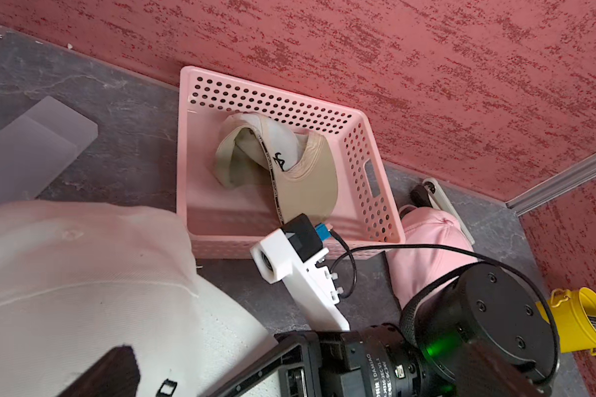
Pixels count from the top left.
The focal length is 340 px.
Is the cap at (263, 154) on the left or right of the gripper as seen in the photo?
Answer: left
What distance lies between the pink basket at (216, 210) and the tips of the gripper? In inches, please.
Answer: 15.9 inches
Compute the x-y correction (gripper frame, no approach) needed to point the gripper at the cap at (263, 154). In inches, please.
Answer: left 2.0 inches, then down 4.5 inches
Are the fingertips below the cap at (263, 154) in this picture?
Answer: yes
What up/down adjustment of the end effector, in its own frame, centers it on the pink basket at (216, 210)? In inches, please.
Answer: down 7.0 inches
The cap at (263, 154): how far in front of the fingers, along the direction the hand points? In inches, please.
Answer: 15.1 inches
